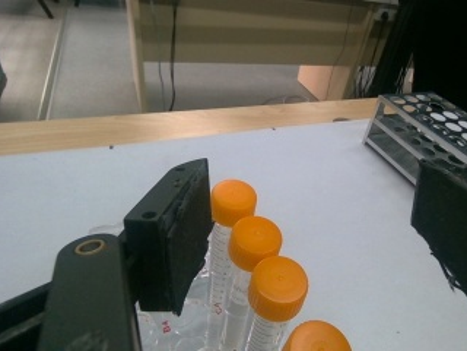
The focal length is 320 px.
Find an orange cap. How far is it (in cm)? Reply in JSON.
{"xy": [279, 281], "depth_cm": 11.1}
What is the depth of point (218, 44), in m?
1.458
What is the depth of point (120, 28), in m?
2.730
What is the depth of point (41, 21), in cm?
254.1
